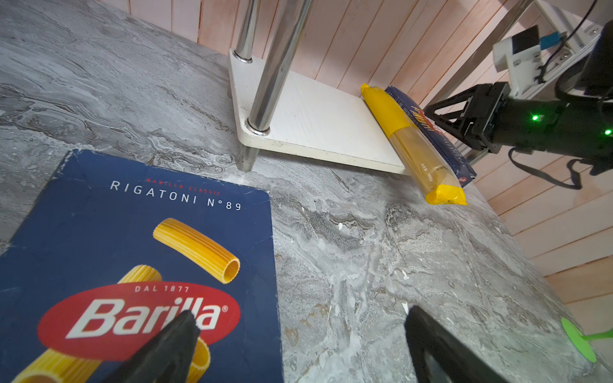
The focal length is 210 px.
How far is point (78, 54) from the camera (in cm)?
28.2
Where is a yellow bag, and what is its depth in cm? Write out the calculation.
Position in the image: (424, 162)
Opposite edges: (398, 154), (426, 137)
Size in the image = sqrt((426 - 398)^2 + (154 - 137)^2) = 33 px
Physical size: about 5.9 cm
Distance from the camera = focal length * physical size / size in the image = 210 * 5.9 / 33 = 37.5 cm
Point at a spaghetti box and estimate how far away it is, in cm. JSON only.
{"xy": [450, 153], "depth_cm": 41.2}
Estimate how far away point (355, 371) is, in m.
0.210
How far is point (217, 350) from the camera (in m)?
0.117
